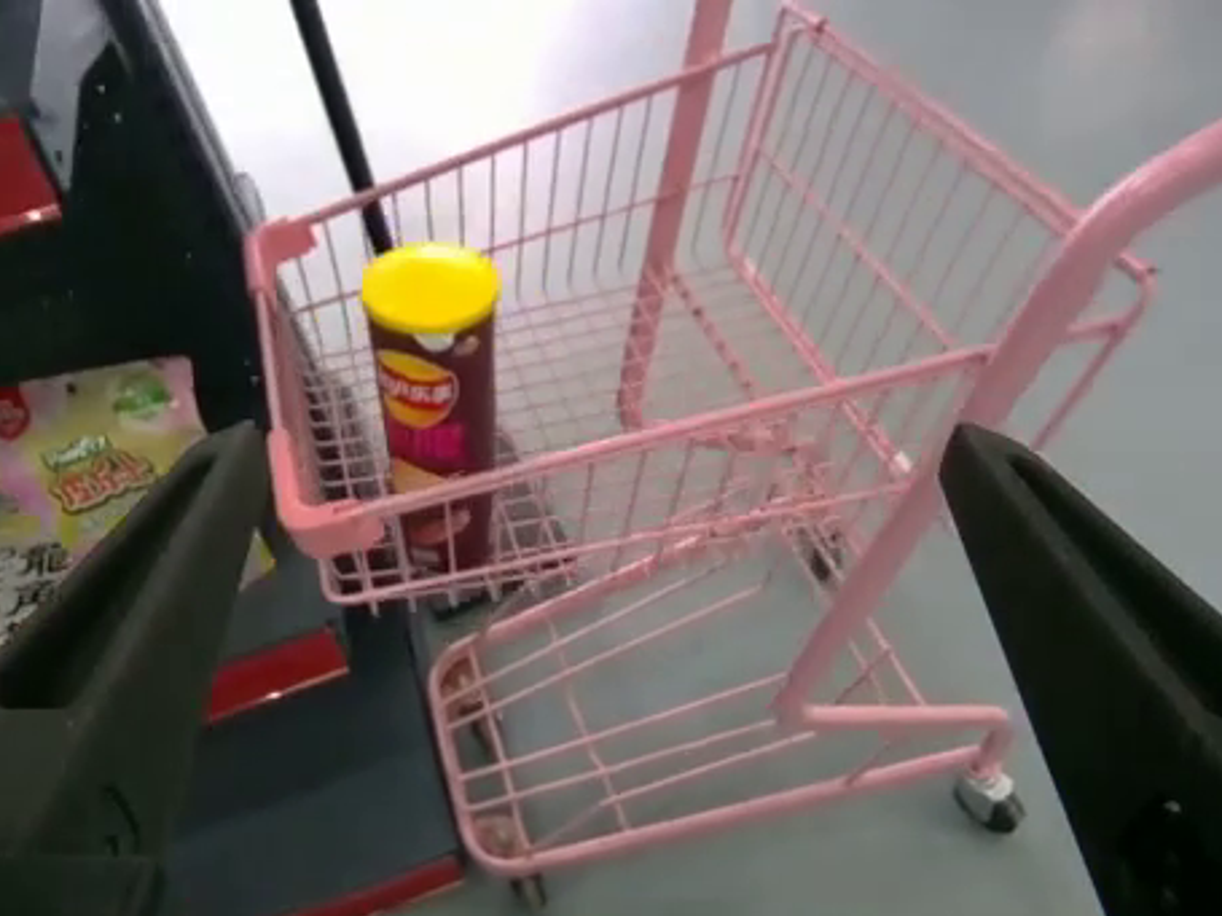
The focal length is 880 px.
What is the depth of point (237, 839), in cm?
98.7
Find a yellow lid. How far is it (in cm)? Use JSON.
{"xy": [431, 283], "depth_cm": 43.5}
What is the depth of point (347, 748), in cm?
103.4
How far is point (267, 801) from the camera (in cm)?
100.8
